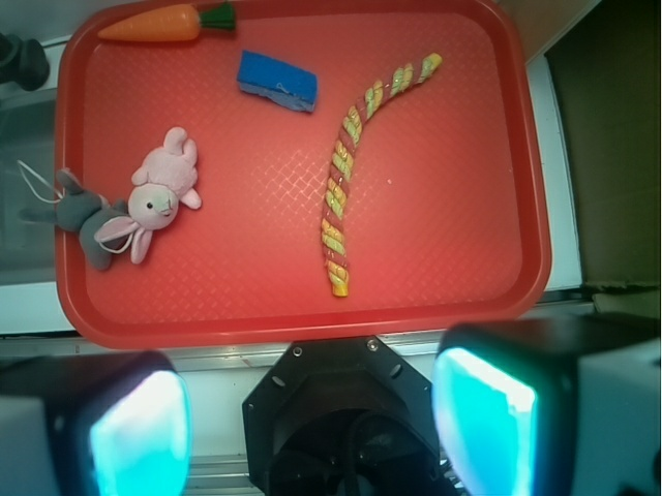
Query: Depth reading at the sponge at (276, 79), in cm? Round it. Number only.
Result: 28
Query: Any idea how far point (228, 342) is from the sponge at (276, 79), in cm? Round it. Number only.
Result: 22
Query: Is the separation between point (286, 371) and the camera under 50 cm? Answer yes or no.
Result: Yes.
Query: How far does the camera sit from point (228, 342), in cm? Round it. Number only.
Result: 27
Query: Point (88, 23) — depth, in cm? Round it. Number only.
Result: 29
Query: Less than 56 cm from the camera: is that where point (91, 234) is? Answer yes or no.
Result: Yes.
